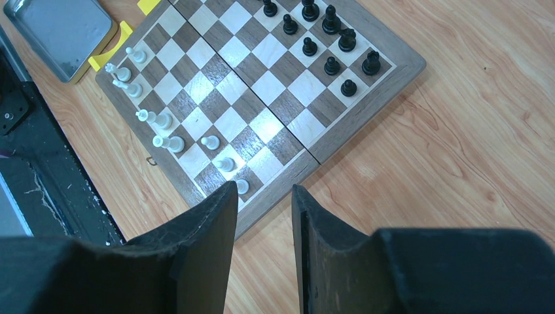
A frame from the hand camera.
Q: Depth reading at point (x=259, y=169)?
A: The image puts point (x=259, y=169) at a depth of 30.4 centimeters.
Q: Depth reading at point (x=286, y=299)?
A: The image puts point (x=286, y=299) at a depth of 31.1 centimeters.
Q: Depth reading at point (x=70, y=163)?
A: The image puts point (x=70, y=163) at a depth of 40.4 centimeters.
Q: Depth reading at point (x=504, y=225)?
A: The image puts point (x=504, y=225) at a depth of 26.5 centimeters.
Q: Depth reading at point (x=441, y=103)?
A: The image puts point (x=441, y=103) at a depth of 28.7 centimeters.
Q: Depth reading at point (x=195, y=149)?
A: The image puts point (x=195, y=149) at a depth of 32.6 centimeters.
